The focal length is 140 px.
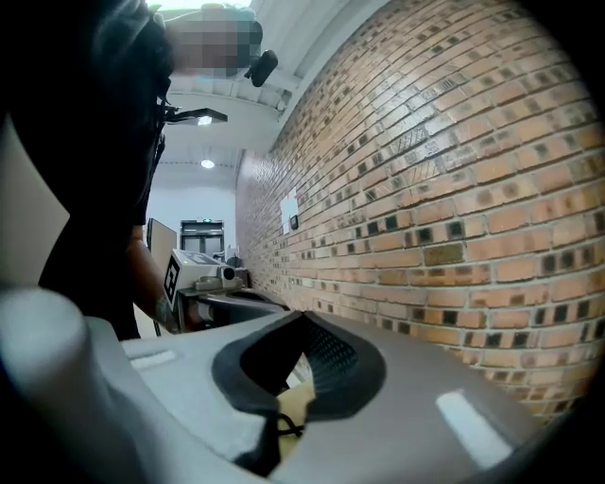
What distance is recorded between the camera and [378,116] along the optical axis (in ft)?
1.401

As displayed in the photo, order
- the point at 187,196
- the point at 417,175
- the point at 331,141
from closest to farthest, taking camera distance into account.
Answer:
the point at 417,175
the point at 331,141
the point at 187,196

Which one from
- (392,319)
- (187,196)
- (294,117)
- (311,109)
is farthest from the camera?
(187,196)

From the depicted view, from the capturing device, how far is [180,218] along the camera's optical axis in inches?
174.18

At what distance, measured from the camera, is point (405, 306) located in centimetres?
39.2

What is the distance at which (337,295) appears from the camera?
679mm

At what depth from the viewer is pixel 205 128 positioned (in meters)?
1.120

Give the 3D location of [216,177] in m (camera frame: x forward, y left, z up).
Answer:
(5.138, 3.650, 2.660)

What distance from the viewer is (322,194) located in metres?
0.760

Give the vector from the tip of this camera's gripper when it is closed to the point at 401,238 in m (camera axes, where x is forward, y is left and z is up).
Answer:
(0.307, -0.324, 0.060)

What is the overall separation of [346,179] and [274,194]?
97.3 cm

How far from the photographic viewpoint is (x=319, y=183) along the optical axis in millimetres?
776

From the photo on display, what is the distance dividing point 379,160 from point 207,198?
6258mm

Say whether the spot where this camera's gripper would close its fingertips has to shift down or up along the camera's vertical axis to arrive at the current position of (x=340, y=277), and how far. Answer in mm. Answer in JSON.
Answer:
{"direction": "down", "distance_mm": 122}

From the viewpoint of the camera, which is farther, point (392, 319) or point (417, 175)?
point (392, 319)

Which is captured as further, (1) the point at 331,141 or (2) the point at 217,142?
(2) the point at 217,142

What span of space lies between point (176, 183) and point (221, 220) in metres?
2.480

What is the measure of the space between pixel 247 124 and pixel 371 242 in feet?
5.456

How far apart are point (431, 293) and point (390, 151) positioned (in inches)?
19.18

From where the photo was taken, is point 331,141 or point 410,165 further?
point 331,141

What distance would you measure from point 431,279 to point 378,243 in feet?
0.705

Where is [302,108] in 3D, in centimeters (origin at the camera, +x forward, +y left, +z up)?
(92.8, 1.8, 109.7)

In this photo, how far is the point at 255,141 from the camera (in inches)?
54.86

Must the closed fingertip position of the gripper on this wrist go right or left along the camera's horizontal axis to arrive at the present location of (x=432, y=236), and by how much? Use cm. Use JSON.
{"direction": "right", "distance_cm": 37.5}

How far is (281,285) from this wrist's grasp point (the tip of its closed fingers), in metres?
1.288

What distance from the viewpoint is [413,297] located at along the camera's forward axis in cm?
37.1

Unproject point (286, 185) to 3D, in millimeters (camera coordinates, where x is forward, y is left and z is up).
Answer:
(1158, 147, 466)
